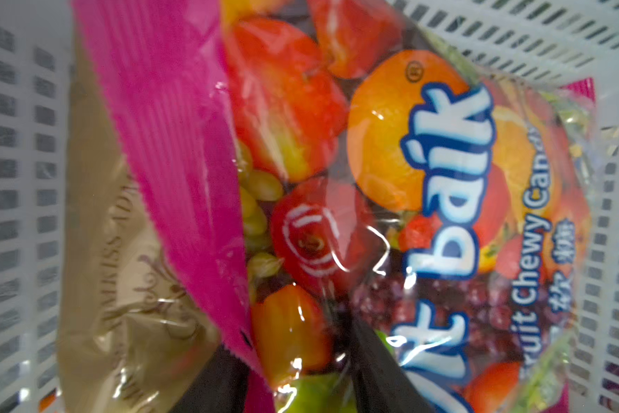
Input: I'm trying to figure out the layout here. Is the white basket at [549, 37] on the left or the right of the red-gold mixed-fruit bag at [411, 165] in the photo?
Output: right
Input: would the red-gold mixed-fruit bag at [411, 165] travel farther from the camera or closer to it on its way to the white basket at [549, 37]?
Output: farther
